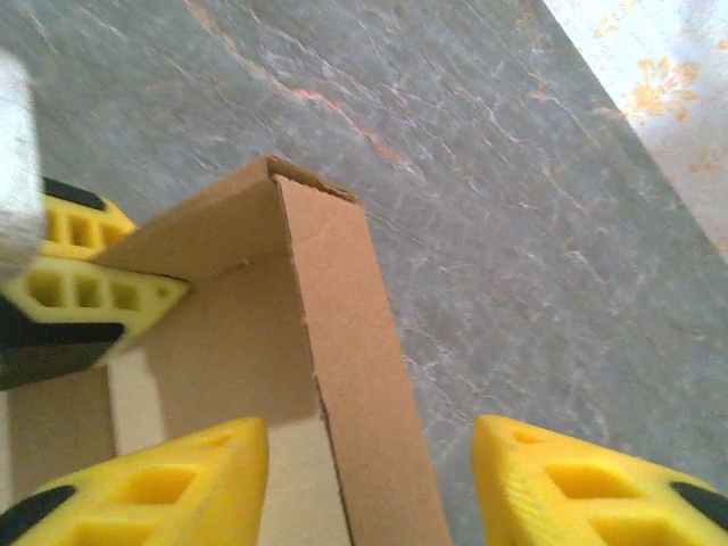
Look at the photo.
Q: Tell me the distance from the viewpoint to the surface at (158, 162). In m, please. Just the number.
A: 0.231
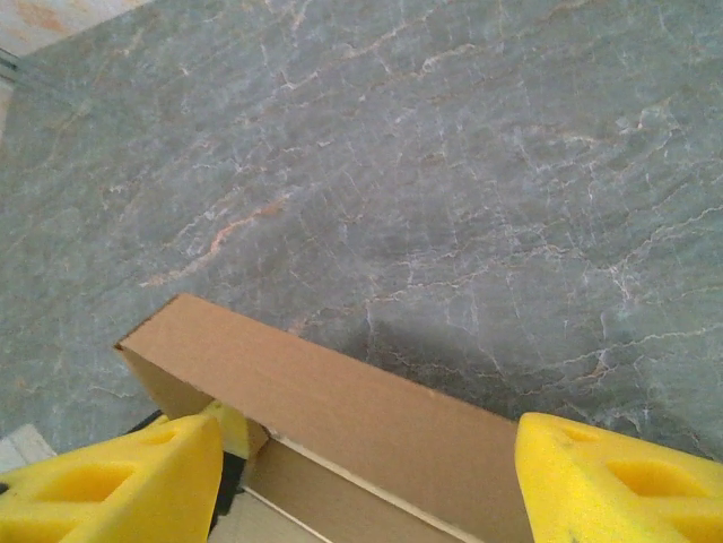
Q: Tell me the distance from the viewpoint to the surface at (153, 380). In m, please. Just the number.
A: 0.207
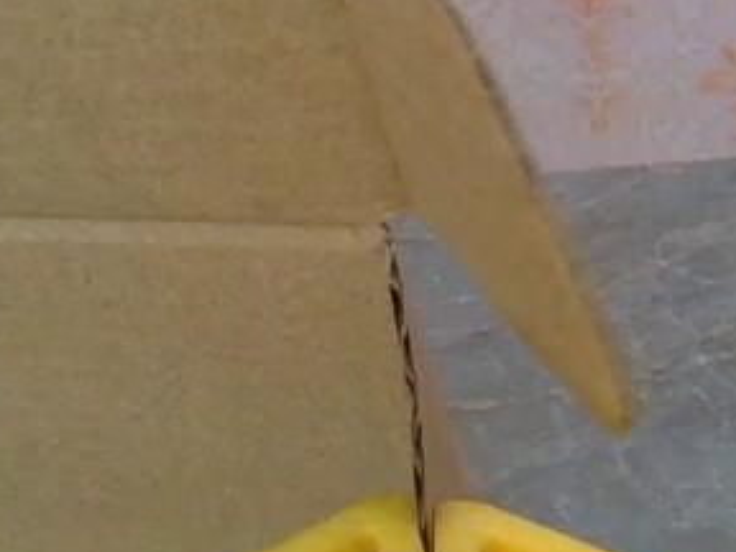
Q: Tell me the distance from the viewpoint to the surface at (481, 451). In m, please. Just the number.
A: 0.316
